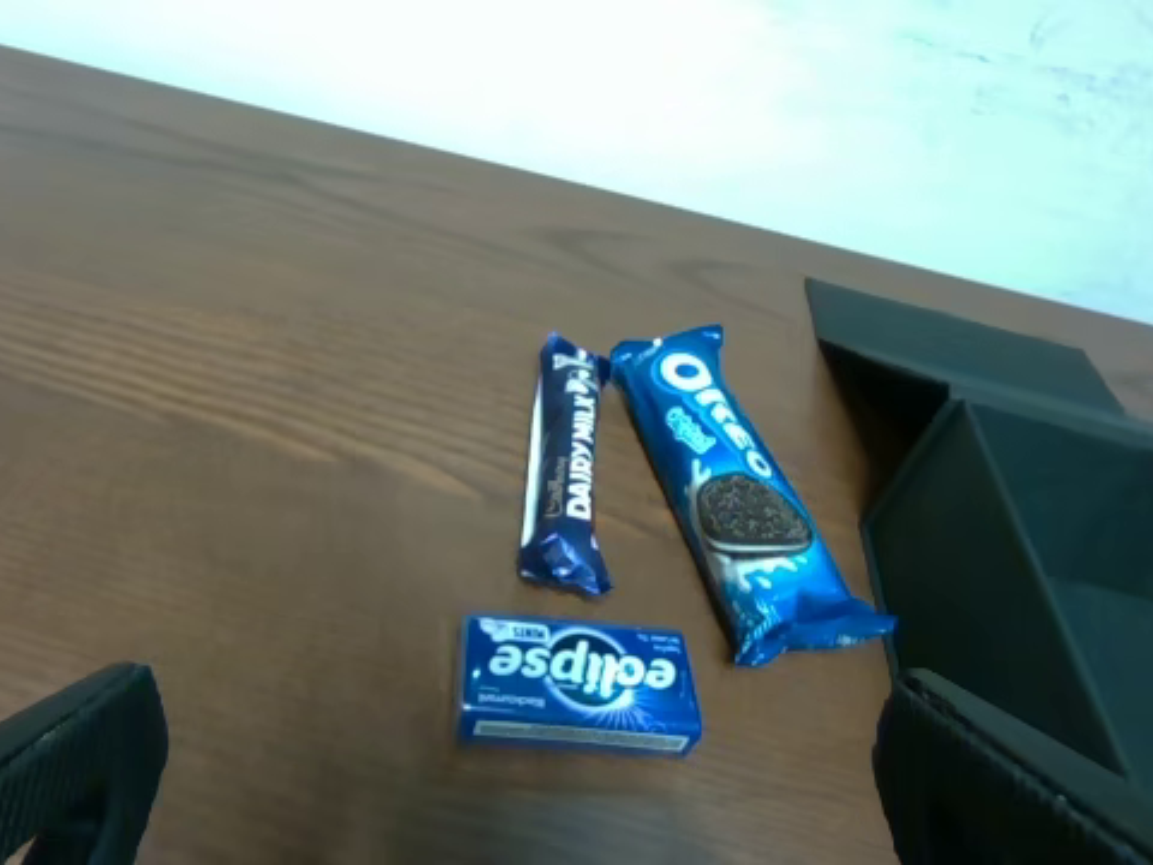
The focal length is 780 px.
Can I get the width of the blue Eclipse box at (570, 683) in centimeters? No need to be exact. Spell it out.
Four centimetres.
Need depth of the blue Oreo packet at (789, 609) from the camera. Answer in centimeters. No need to be exact. Spell it out.
Twenty-seven centimetres.
Whats the length of the blue Eclipse box at (570, 683)
Answer in centimeters. No need to be exact. Spell it out.
Seven centimetres.
